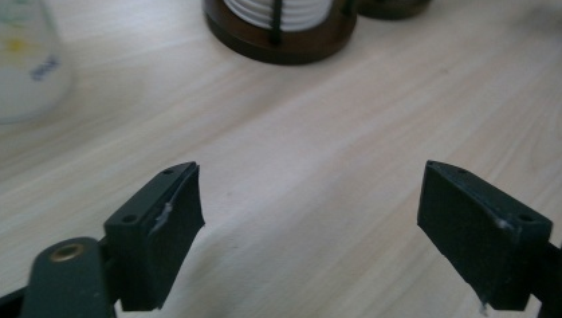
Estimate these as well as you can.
1. Which is nearer in depth, point (x=270, y=168) or point (x=525, y=58)? Tell me briefly.
Point (x=270, y=168) is the nearer one.
2. Which is nearer in depth, point (x=337, y=14) or point (x=23, y=103)? Tell me briefly.
Point (x=23, y=103) is the nearer one.
3. The single cup located at (x=24, y=62) and point (x=23, y=103): distance? Tell me briefly.
approx 1 inch
4. I want to know how far the single cup located at (x=24, y=62) is from the camera. Tell me briefly.
It's roughly 5 inches from the lens.
5. Estimate how far from the lens point (x=205, y=258) is. Tell me briefly.
Maybe 5 inches.
6. Camera distance of point (x=329, y=250)? Tell me briefly.
Its depth is about 5 inches.
